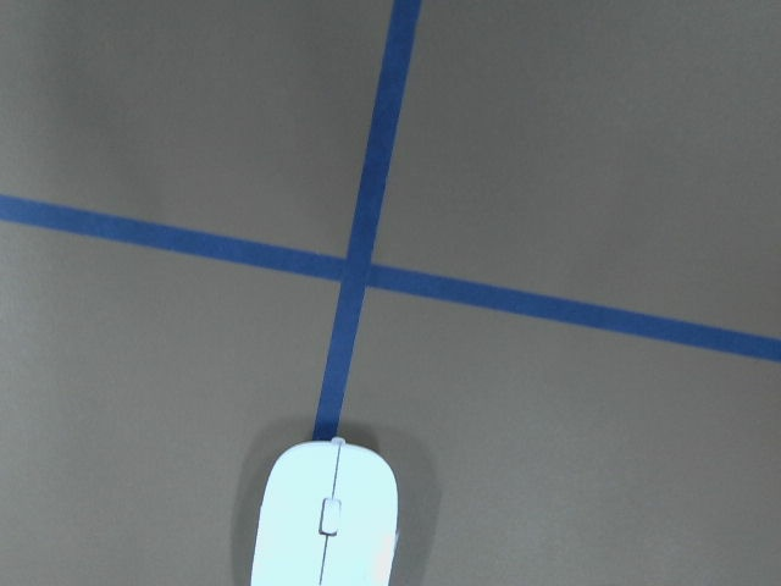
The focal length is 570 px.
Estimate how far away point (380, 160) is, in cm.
21.8
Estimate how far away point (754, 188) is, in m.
0.228
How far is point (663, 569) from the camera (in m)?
0.265
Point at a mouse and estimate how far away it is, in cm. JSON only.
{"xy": [330, 507], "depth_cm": 23.0}
